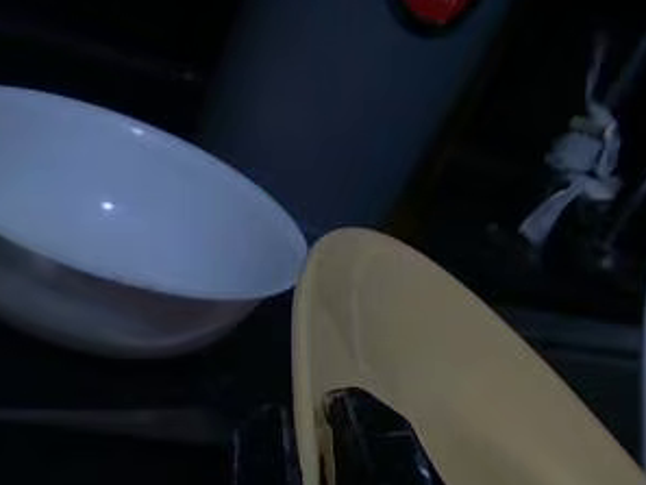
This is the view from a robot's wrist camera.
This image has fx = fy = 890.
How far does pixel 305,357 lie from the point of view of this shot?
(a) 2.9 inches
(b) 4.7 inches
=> b
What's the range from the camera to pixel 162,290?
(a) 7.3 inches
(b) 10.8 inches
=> b
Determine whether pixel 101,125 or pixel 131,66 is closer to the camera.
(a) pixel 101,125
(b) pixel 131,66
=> a
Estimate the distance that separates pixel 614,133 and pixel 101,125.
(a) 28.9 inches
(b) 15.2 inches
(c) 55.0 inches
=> b
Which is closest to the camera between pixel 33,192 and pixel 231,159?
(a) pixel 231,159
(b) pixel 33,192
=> b
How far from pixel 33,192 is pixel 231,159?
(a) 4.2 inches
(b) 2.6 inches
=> a
